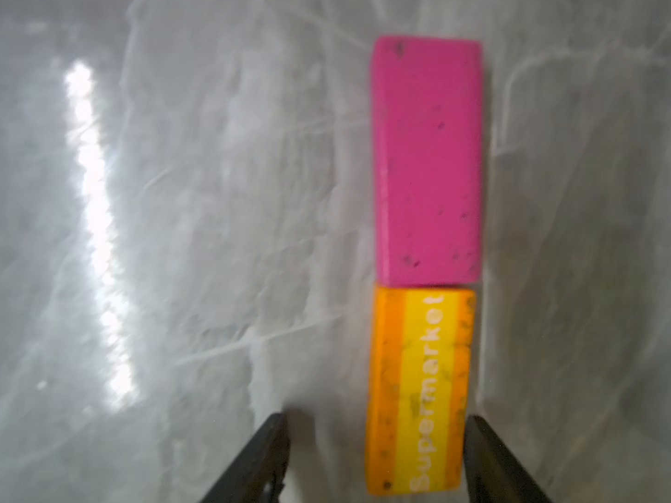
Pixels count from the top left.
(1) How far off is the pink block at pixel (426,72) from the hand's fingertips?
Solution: Approximately 9.7 cm.
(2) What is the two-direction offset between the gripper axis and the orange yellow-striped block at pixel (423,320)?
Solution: 1.3 cm to the right, then 3.3 cm up.
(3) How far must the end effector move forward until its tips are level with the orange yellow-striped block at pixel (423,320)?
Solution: Approximately 0.9 cm.
